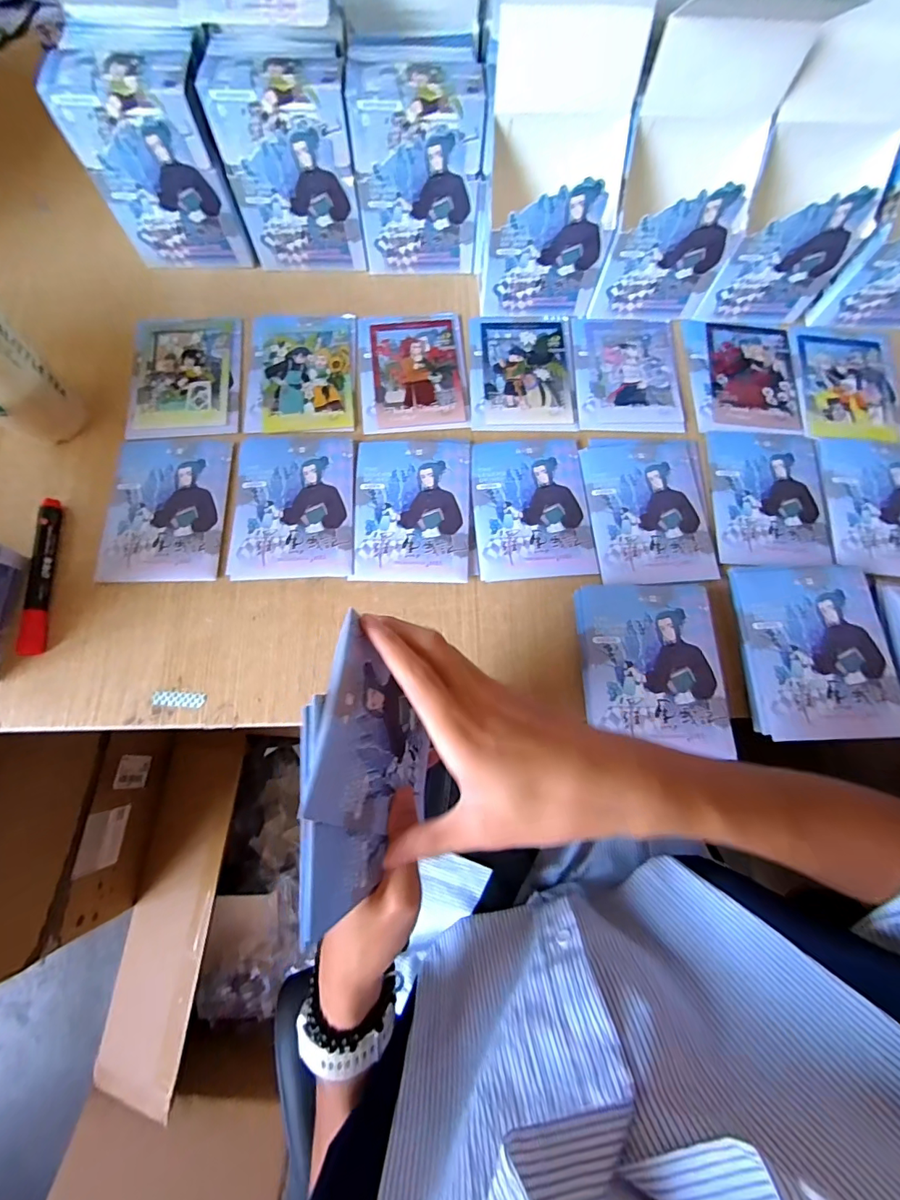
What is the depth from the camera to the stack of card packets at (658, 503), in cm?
45.3
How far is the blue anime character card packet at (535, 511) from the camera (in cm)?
45.1
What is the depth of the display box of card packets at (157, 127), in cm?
46.0
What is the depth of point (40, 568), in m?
0.416
